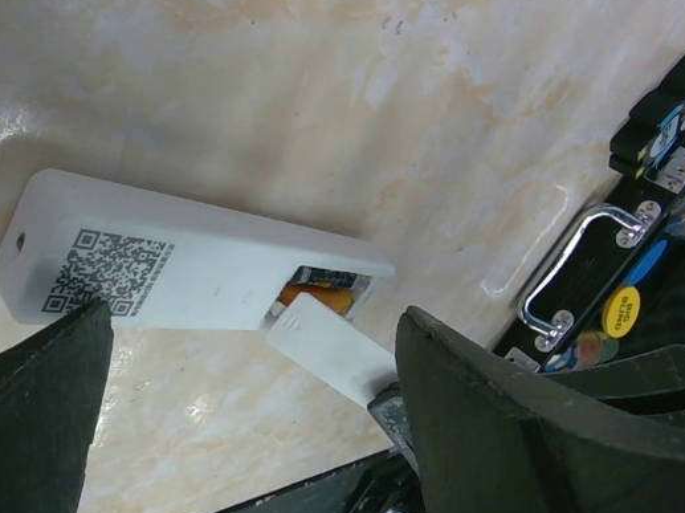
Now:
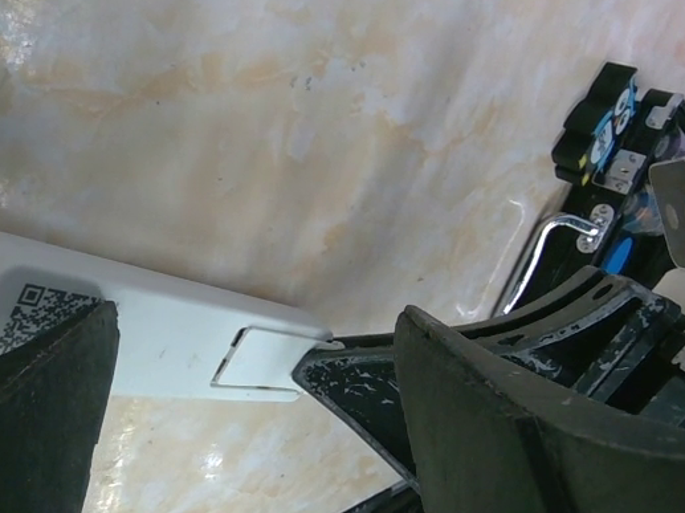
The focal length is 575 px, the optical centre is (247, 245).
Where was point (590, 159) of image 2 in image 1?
[649, 152]
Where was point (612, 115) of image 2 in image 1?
[682, 110]
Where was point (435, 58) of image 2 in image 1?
[524, 21]
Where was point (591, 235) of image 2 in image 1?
[633, 230]
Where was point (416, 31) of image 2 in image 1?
out of view
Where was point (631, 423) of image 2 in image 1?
on the gripper
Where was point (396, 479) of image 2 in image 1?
[394, 445]
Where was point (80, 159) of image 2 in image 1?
[168, 70]
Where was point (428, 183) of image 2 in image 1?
[489, 152]
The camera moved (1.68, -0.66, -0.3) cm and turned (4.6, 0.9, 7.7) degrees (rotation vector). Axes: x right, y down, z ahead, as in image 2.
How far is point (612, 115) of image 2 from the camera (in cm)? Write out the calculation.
Match in image 1: (682, 110)
Lens distortion: small
With the camera's turn undone = (682, 110) rotated by (-4.6, -0.9, -7.7) degrees = (642, 105)
Shift in x = 642 - 612 = 30 px
Pixels from centre = 642 - 247 = 395 px
Depth = (focal length * move right - pixels from centre * move ahead) / shift = (575 * 1.68 - 395 * (-0.3)) / 30 = (966 - (-118.5)) / 30 = 1084.5 / 30 = 36.1 cm
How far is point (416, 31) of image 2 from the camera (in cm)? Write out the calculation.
Match in image 1: out of view, so can't triangulate
Depth: about 22.1 cm
